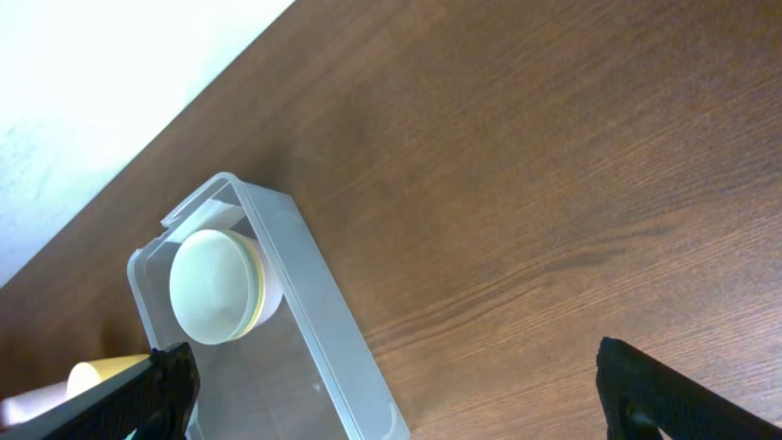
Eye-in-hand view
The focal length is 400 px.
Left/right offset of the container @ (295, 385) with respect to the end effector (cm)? left: 10.7 cm
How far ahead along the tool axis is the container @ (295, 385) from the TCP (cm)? about 25.8 cm
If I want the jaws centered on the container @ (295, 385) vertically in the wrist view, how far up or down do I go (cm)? down: 28.8 cm
